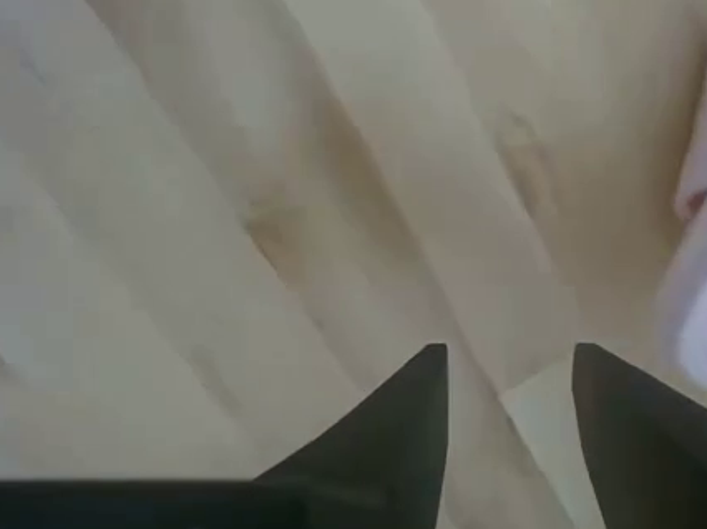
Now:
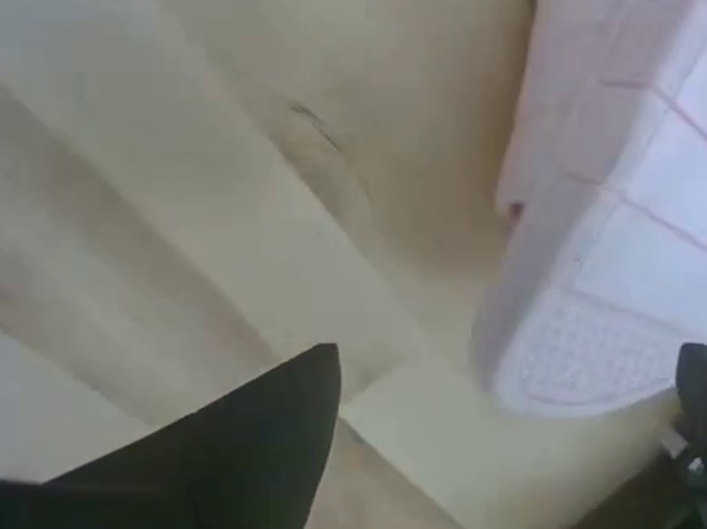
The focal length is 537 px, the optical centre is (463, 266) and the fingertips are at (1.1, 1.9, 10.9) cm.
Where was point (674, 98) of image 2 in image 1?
out of view
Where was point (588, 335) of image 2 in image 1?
out of view
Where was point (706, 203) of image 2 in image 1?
out of view
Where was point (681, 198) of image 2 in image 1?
out of view
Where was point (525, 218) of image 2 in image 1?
out of view
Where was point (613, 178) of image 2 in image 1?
out of view
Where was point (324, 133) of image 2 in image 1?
[532, 141]
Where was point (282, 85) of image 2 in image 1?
[508, 99]
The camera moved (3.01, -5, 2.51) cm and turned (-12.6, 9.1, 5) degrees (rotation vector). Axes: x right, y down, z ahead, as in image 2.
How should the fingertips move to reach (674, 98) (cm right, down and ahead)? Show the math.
In image 1: out of view, so can't triangulate
Estimated depth ≈ 12.7 cm
Right of the camera = (x - centre x) * depth / focal length = (674 - 463) * 12.7 / 537 = 5.0 cm
Down from the camera = (y - centre y) * depth / focal length = (98 - 266) * 12.7 / 537 = -4.0 cm
Offset = (right, down, depth) - fingertips = (5.0, -4.0, 12.7) - (1.1, 1.9, 10.9) = (3.9, -5.9, 1.8) cm
Between the fingers? no
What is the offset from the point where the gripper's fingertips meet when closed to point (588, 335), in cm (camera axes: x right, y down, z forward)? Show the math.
In image 1: out of view, so can't triangulate
Estimated depth ≈ 14.2 cm
Right of the camera = (x - centre x) * depth / focal length = (588 - 463) * 14.2 / 537 = 3.3 cm
Down from the camera = (y - centre y) * depth / focal length = (335 - 266) * 14.2 / 537 = 1.8 cm
Offset = (right, down, depth) - fingertips = (3.3, 1.8, 14.2) - (1.1, 1.9, 10.9) = (2.2, -0.1, 3.3) cm
Between the fingers? no
